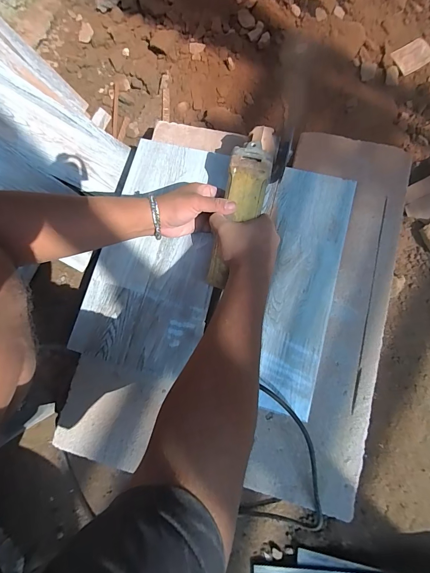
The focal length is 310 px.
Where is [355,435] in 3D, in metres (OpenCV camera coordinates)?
(0.211, 0.221, 0.469)

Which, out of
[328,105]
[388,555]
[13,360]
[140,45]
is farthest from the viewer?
[140,45]

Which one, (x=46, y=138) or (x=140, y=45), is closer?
(x=46, y=138)

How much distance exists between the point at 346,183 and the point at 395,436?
1.460 feet

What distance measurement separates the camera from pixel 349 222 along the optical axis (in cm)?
49.7

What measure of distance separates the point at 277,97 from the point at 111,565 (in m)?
0.726

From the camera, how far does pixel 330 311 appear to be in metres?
0.489

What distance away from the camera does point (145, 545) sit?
0.648 ft

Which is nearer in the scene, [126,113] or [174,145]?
[174,145]

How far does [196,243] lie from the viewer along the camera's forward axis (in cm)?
52.1

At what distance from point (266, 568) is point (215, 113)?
0.832m

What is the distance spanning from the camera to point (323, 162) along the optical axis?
0.535 m

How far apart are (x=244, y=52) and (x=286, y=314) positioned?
23.16 inches

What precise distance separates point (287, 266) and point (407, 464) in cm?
39.5

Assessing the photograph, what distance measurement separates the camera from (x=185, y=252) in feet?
1.714

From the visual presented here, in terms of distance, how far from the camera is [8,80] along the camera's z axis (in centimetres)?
49.1

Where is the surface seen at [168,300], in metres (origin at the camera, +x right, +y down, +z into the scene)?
(-0.077, 0.021, 0.513)

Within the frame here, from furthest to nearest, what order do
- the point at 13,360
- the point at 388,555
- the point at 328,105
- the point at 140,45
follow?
the point at 140,45
the point at 328,105
the point at 388,555
the point at 13,360

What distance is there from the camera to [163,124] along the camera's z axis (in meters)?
0.574

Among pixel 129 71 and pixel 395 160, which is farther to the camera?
pixel 129 71

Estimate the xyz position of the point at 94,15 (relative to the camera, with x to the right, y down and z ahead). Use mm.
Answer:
(-298, -671, 717)

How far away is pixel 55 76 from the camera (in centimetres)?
60.5

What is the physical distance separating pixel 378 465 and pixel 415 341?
221 mm
